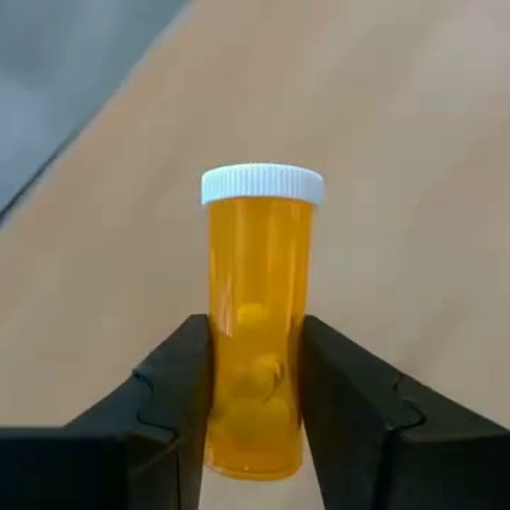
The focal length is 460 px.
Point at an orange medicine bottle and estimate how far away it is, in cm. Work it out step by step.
Location: (261, 196)
Edges: (262, 163), (262, 479)
Span in pixels = 479 − 163 = 316 px
True span ≈ 6.7 cm
Depth = focal length × true span / span in pixels = 460 × 6.7 / 316 = 9.8 cm
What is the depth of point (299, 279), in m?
0.10
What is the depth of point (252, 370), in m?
0.09
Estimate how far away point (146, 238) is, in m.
0.19
